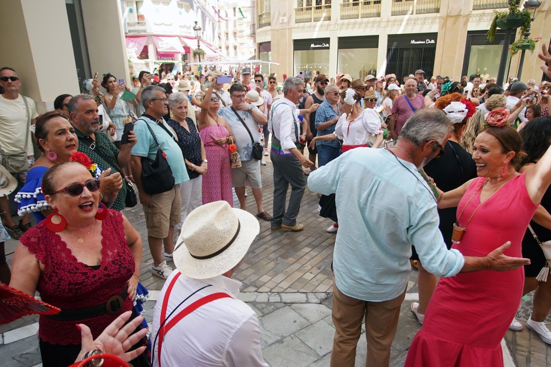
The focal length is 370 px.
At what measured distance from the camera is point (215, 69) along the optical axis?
3140 centimetres

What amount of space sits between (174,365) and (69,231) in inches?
44.4

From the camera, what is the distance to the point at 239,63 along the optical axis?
2687cm

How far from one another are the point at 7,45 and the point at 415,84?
23.8ft

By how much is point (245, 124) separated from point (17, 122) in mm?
3099

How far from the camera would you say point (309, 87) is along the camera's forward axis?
1892 centimetres

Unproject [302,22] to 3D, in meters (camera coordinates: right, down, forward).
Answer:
(2.02, -11.69, 27.83)

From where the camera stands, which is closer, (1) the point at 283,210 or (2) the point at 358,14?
(1) the point at 283,210

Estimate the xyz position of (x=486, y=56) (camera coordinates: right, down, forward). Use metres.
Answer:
(12.58, -7.51, 22.42)

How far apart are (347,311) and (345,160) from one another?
3.19 feet

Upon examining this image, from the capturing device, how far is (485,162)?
2.32 m

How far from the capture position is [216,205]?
1792 millimetres

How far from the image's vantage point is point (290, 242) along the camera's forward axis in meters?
5.32

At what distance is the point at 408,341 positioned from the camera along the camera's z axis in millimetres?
3210

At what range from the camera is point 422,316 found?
3.47m

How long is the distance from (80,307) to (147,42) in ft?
138

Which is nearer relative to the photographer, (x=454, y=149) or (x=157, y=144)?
(x=454, y=149)

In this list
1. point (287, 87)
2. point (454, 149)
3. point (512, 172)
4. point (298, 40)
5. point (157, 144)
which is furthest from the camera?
point (298, 40)

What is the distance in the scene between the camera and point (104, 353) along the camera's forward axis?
52.0 inches

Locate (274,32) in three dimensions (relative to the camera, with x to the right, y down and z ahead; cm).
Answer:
(-5, -1131, 2882)

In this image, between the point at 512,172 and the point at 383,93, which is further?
the point at 383,93

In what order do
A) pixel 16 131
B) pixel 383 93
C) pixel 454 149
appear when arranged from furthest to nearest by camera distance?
pixel 383 93 > pixel 16 131 > pixel 454 149

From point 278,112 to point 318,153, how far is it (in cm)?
176
